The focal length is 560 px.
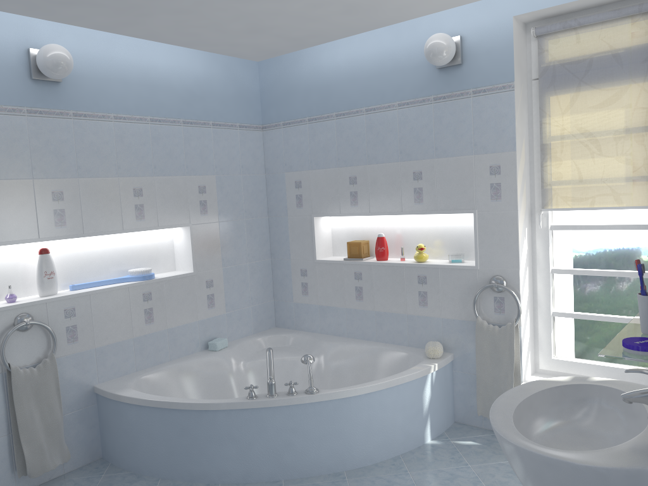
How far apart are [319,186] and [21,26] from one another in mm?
2044

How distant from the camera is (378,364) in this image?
3753 millimetres

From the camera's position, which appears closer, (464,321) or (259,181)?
(464,321)

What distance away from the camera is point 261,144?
14.3 ft

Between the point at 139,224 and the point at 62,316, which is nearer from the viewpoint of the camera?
the point at 62,316

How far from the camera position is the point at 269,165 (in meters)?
4.36

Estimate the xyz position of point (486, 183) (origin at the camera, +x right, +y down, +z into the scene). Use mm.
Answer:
(949, -345, 3268)

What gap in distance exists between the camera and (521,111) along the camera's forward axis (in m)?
3.20

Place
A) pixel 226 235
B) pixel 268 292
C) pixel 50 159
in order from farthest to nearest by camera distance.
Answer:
1. pixel 268 292
2. pixel 226 235
3. pixel 50 159

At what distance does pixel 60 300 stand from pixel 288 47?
6.55ft

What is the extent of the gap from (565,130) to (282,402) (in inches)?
84.5

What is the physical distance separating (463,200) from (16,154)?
2.51 metres

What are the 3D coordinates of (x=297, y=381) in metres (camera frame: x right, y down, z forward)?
(-0.18, 0.96, 3.91)

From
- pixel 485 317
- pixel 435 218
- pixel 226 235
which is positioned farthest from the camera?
pixel 226 235

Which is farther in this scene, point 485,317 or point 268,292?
point 268,292

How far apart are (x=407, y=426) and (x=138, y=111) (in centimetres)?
251

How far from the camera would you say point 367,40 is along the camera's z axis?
3.68 meters

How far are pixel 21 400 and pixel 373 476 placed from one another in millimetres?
1883

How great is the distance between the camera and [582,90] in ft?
10.0

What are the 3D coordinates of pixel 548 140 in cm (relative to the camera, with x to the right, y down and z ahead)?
(128, -58, 319)

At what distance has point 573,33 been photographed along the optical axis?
305cm

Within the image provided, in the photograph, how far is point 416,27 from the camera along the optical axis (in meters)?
3.45

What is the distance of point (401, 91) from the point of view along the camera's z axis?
356cm
